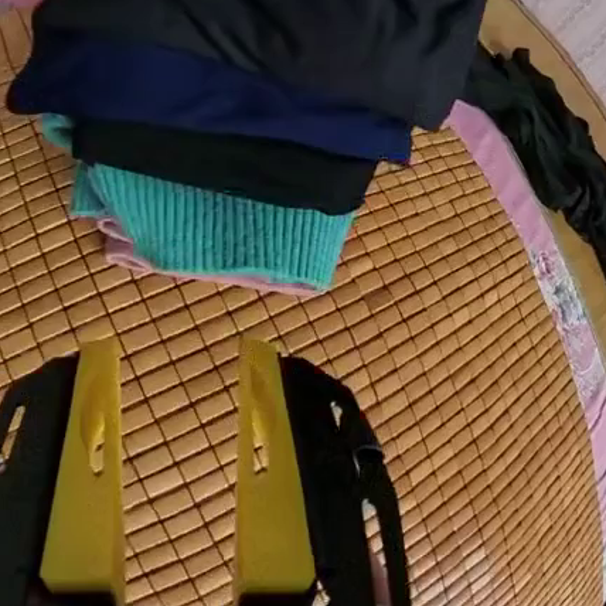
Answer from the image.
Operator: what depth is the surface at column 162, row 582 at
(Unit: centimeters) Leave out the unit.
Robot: 30.8
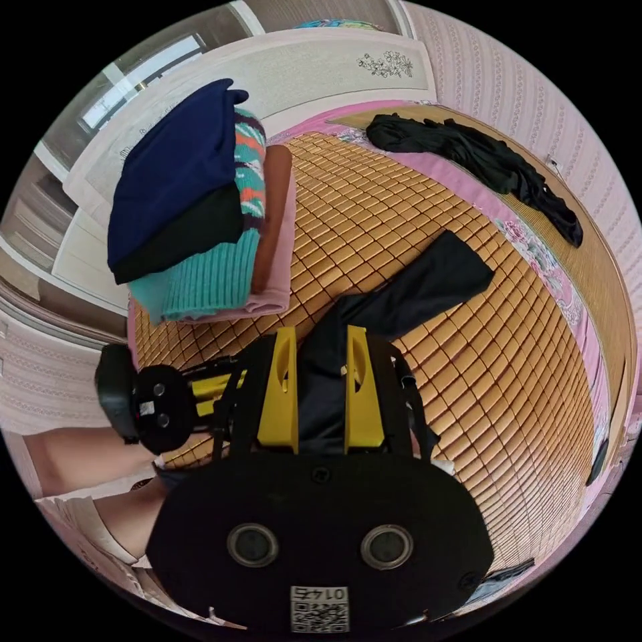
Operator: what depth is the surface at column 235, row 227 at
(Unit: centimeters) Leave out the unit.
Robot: 16.7
